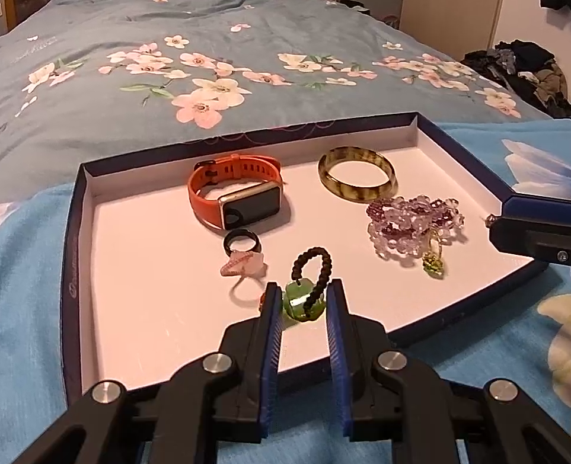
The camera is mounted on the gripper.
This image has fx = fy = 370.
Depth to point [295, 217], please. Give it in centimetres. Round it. 25
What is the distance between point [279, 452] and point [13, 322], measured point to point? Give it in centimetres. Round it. 17
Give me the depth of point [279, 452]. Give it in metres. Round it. 0.14
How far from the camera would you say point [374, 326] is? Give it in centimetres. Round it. 10
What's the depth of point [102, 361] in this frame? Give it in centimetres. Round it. 16
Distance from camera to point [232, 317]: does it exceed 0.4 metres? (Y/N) N
